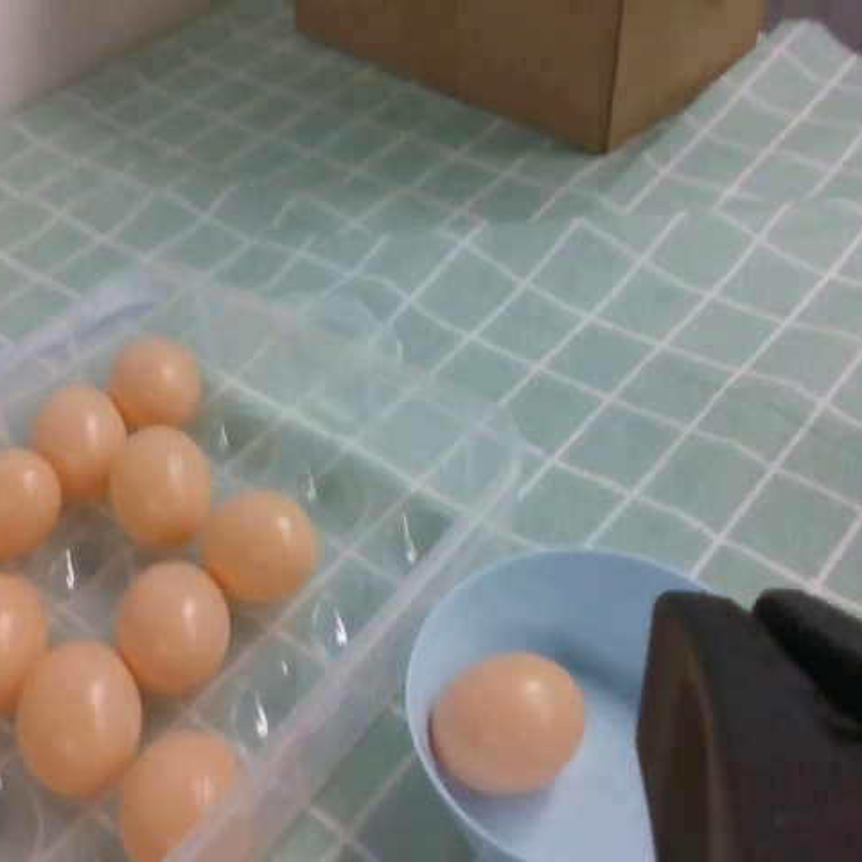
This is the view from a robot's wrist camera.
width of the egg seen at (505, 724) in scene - 5 cm.
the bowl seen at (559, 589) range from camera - 40 cm.
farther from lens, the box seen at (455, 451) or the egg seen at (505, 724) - The box.
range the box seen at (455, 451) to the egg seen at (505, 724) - 15 cm.
